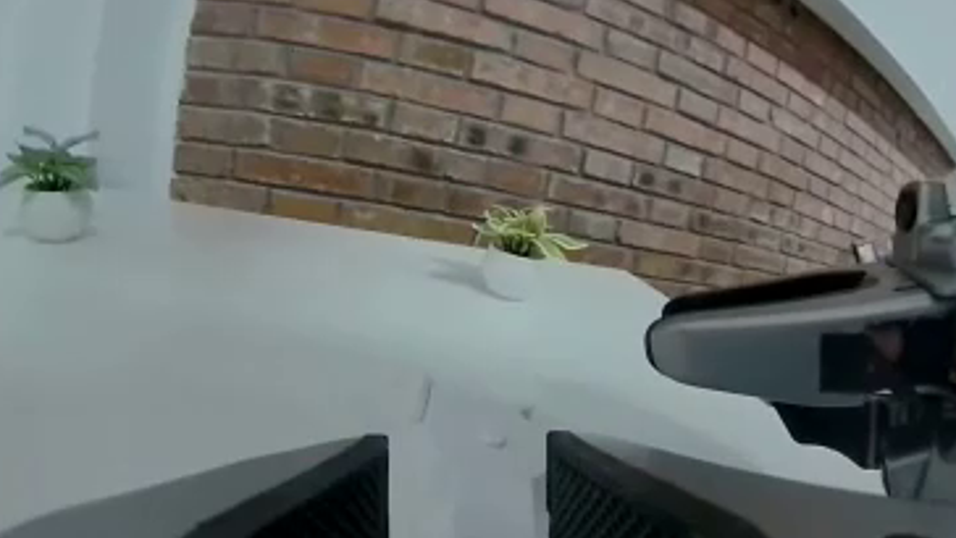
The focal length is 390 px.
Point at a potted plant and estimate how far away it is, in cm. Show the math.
Position in the image: (521, 240)
Edge pixels: (485, 272), (547, 220)
Apparent size = √((547 − 485)² + (272 − 220)²) = 81 px
Actual size ≈ 7.1 cm
Depth = focal length × actual size ÷ apparent size = 390 × 7.1 ÷ 81 = 34.2 cm
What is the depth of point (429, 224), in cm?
69.2
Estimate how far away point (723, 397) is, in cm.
25.1
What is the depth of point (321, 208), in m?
0.65
